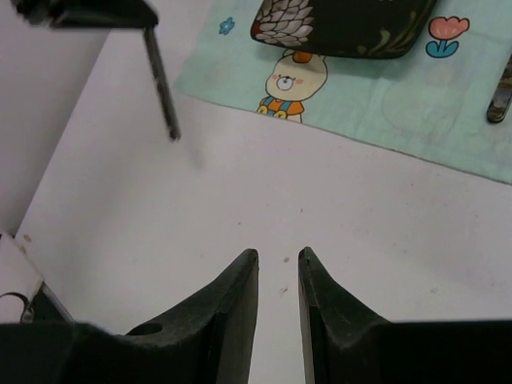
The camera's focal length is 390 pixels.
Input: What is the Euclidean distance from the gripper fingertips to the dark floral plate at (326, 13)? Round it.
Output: 0.32 metres
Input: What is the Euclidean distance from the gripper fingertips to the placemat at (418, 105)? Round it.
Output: 0.22 metres
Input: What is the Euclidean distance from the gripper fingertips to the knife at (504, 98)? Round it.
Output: 0.22 metres
